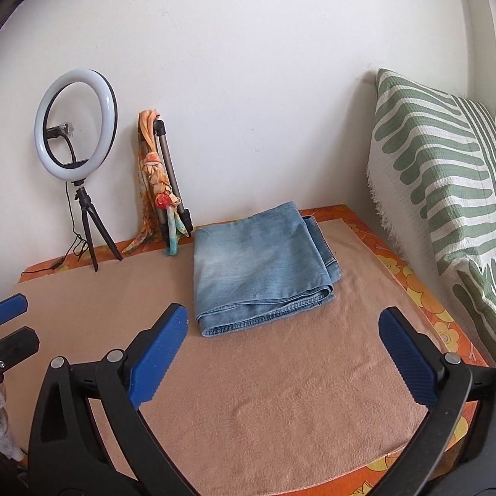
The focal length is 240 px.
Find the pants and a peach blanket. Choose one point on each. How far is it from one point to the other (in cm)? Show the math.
Pants: pixel (259, 263), depth ≈ 42.5 cm
Peach blanket: pixel (280, 401), depth ≈ 25.5 cm
Difference in the image plane ≈ 17.1 cm
Depth difference = 42.5 − 25.5 = 17.0 cm
Total distance = √(difference in the image plane² + depth difference²) = √(17.1² + 17.0²) = 24.1 cm
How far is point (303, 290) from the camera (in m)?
0.364
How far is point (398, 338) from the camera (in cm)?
8.7
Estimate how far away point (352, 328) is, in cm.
35.0
